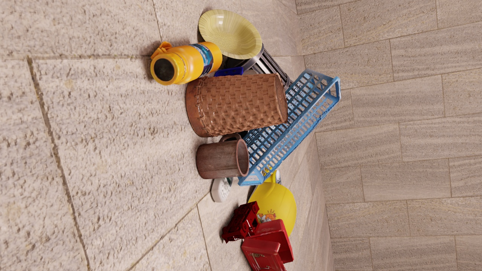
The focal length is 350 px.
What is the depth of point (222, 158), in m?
0.792
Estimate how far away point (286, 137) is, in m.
0.919
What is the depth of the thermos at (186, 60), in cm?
75.2
